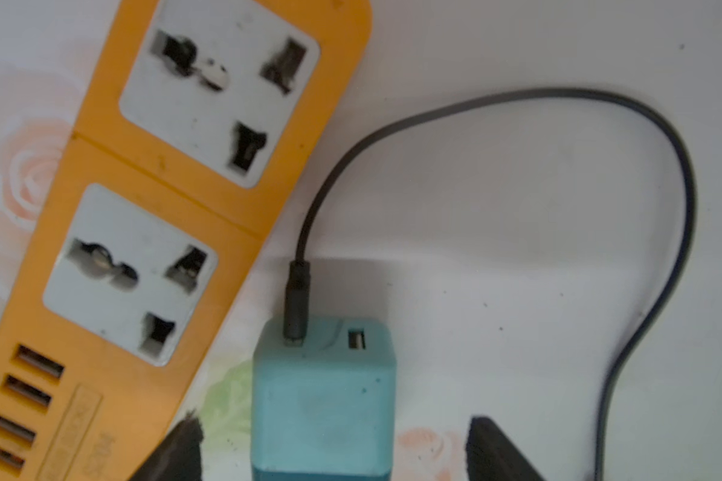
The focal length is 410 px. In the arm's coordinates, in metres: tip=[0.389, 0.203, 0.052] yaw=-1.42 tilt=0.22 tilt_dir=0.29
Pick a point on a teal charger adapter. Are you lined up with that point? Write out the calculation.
Teal charger adapter: pixel (323, 415)
Going straight down, the gripper lands at: (338, 393)
Offset right in the image ≈ -0.004 m
Offset up in the image ≈ -0.006 m
Image right, in the arm's axes = (cos(yaw), sin(yaw)) = (cos(-1.42), sin(-1.42)) = (0.150, -0.989)
Image up, in the arm's axes = (-sin(yaw), cos(yaw)) = (0.989, 0.150)
Move = offset right × image right + offset up × image up = -0.004 × (0.150, -0.989) + (-0.006) × (0.989, 0.150) = (-0.007, 0.003) m
Goal = tip + move = (0.389, 0.203) + (-0.007, 0.003) = (0.382, 0.206) m
Length of the move = √((-0.007)² + 0.003²) = 0.008 m
Lined up (within 0.02 m)? 0.008 < 0.02, so yes
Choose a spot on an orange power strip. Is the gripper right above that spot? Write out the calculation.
Orange power strip: pixel (166, 176)
Going straight down, the gripper lands at: (338, 393)
Offset right in the image ≈ -0.040 m
Offset up in the image ≈ 0.055 m
Image right, in the arm's axes = (cos(yaw), sin(yaw)) = (cos(-1.42), sin(-1.42)) = (0.150, -0.989)
Image up, in the arm's axes = (-sin(yaw), cos(yaw)) = (0.989, 0.150)
Move = offset right × image right + offset up × image up = -0.040 × (0.150, -0.989) + 0.055 × (0.989, 0.150) = (0.048, 0.048) m
Goal = tip + move = (0.389, 0.203) + (0.048, 0.048) = (0.437, 0.251) m
Length of the move = √(0.048² + 0.048²) = 0.068 m
Lined up (within 0.02 m)? 0.068 ≥ 0.02, so no
